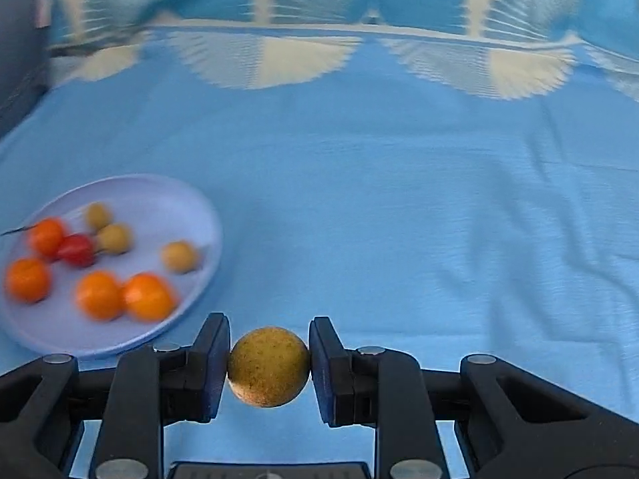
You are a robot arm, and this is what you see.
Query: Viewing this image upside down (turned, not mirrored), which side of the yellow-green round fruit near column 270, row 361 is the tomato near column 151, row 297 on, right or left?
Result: Right
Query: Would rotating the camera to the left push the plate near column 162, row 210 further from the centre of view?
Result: No
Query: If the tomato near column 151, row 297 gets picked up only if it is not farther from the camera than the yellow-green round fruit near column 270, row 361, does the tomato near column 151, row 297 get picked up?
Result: No
